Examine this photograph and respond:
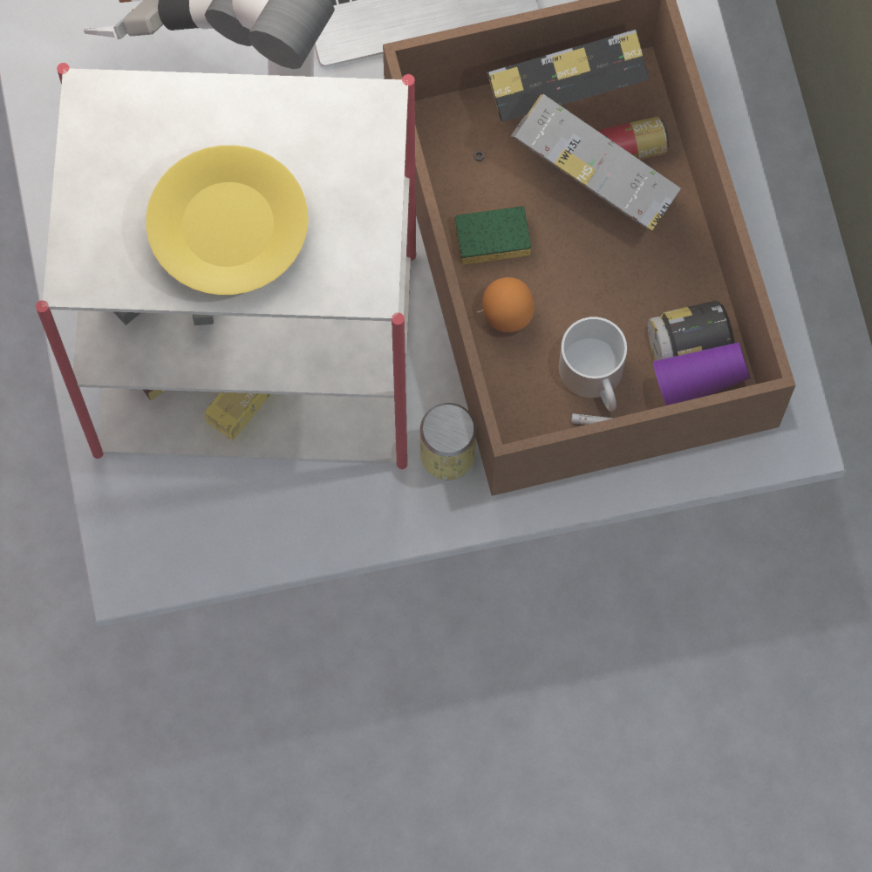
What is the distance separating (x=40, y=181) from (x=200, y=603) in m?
0.646

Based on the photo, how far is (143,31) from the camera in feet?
11.566

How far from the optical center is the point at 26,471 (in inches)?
166.43

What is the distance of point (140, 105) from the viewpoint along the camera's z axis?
3.134 meters

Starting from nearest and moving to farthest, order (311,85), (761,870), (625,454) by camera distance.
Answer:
(311,85), (625,454), (761,870)

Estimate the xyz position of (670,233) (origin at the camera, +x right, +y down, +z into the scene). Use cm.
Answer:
(32.3, -27.9, 367.3)

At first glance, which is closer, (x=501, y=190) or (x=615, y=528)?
(x=501, y=190)

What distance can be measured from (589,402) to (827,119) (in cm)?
93.9

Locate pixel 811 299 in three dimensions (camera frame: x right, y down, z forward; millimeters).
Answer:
(609, -221, 4324)

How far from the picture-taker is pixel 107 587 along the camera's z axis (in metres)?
3.514

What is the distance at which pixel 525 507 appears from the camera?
11.648 ft

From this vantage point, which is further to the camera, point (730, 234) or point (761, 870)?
point (761, 870)

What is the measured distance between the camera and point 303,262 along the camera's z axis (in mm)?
3071

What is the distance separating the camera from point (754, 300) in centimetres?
348.7

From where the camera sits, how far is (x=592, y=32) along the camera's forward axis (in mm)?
3671

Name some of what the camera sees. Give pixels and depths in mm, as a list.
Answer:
- mug [593,358]: 3610 mm
- plate [227,220]: 3084 mm

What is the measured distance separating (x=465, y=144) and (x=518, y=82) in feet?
0.562

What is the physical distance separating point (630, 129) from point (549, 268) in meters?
0.222
